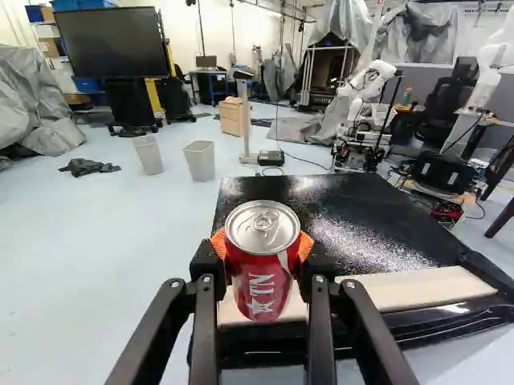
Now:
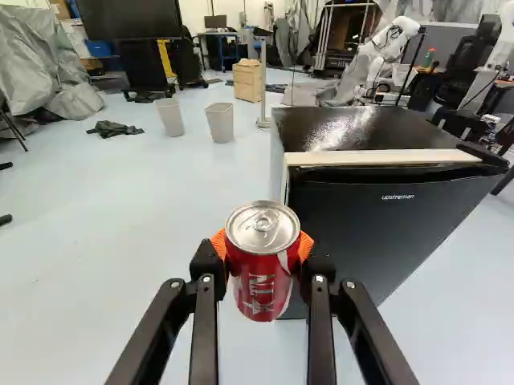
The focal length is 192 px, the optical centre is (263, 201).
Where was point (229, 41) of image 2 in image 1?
[219, 78]
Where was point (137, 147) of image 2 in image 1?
[109, 187]
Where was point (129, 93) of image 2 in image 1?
[114, 127]
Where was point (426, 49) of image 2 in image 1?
[404, 89]
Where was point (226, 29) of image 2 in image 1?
[216, 68]
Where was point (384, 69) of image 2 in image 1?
[364, 107]
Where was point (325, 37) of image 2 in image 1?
[308, 76]
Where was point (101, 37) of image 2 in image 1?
[89, 74]
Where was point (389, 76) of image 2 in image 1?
[369, 115]
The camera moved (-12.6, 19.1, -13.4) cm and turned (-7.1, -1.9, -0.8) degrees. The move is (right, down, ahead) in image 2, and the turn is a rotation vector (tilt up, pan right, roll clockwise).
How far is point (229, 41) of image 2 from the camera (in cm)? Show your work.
Match in image 1: (219, 78)
Lens distortion: small
Without the rotation = (219, 78) rotated by (7.1, 1.9, 0.8) degrees = (224, 42)
Parallax in x = 224 - 229 = -5 px, too small to triangulate
Estimated depth ≈ 566.2 cm
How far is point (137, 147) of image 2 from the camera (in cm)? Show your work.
Match in image 1: (109, 187)
Lens distortion: small
Without the rotation = (109, 187) rotated by (7.1, 1.9, 0.8) degrees = (117, 161)
Parallax in x = 117 - 137 = -20 px
Pixels from centre = 117 - 263 = -146 px
Depth = (focal length * move right - pixels from centre * move ahead) / parallax = (192 * (-12.6) - (-146) * (-13.4)) / (-20) = (-2419.2 - 1956.4) / (-20) = -4375.6 / (-20) = 218.8 cm
